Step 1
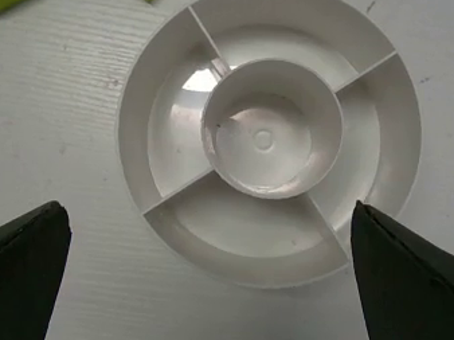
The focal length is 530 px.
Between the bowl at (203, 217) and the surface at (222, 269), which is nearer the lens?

surface at (222, 269)

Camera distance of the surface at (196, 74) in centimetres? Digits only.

32.2

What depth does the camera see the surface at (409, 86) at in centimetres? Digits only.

25.4

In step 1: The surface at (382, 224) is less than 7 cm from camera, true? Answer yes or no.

no

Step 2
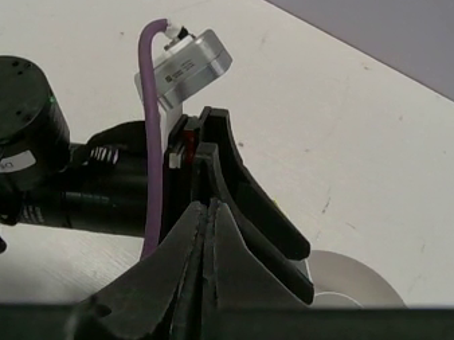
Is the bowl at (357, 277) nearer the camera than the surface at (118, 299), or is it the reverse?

surface at (118, 299)

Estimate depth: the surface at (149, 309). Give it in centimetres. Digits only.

7.7

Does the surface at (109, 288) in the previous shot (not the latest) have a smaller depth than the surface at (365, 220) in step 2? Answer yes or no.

yes

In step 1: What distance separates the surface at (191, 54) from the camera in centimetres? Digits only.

30.2

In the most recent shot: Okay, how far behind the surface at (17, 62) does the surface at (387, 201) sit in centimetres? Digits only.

27.7

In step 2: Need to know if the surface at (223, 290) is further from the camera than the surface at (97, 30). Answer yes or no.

no

